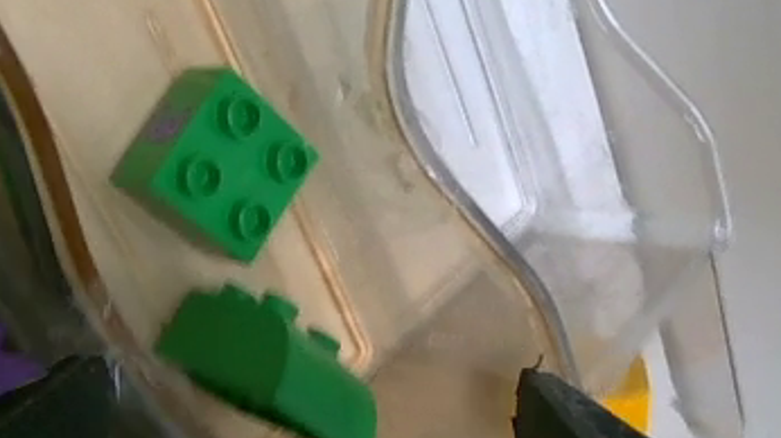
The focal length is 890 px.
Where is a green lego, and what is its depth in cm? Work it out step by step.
Position in the image: (217, 165)
Edges: (152, 115), (288, 205)
Size in pixels = √((288 − 152)² + (205 − 115)²) = 163 px
Actual size ≈ 3.6 cm
Depth = focal length × actual size ÷ size in pixels = 890 × 3.6 ÷ 163 = 19.7 cm
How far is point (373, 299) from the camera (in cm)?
25.1
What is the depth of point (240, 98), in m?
0.189
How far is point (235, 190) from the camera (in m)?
0.192
